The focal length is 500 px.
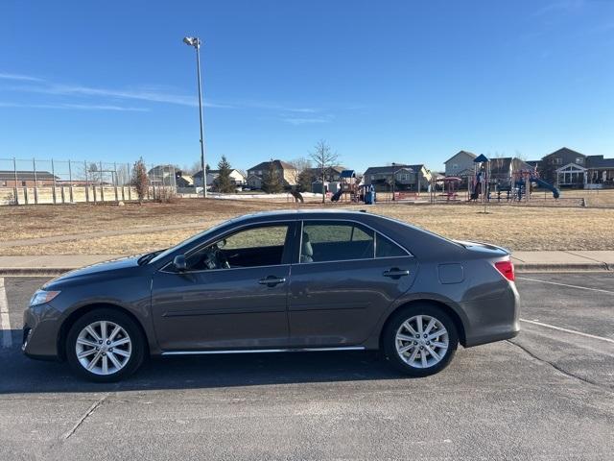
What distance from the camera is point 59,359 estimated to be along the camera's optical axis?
4691 mm

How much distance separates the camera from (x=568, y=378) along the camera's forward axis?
15.2 ft

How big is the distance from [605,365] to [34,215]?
28.4 meters

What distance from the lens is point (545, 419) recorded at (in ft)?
12.6

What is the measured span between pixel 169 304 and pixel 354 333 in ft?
5.72

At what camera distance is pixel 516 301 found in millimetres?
4844

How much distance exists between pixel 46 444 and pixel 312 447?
1.88 m

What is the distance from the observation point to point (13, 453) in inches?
133

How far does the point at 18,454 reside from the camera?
133 inches

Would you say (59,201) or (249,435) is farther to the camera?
(59,201)

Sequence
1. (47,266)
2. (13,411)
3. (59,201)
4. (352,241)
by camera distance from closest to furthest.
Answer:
1. (13,411)
2. (352,241)
3. (47,266)
4. (59,201)

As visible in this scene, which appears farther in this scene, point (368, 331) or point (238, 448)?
point (368, 331)

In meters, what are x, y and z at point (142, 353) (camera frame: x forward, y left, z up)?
(4.64, 1.54, -1.16)

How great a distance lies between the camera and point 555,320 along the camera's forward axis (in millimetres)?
6672

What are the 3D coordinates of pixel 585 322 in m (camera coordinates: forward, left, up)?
(6.55, -3.68, -1.21)

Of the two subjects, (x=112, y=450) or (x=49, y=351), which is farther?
(x=49, y=351)

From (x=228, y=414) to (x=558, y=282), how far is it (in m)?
7.46

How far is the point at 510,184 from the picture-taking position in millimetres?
52812

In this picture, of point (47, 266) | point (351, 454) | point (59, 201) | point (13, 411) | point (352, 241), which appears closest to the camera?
point (351, 454)

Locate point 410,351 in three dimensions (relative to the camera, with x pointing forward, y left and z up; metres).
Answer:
(4.70, -0.98, -1.14)

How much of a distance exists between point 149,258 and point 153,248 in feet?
29.7

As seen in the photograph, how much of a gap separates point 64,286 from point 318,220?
2485 millimetres

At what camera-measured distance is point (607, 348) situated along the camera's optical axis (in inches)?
216
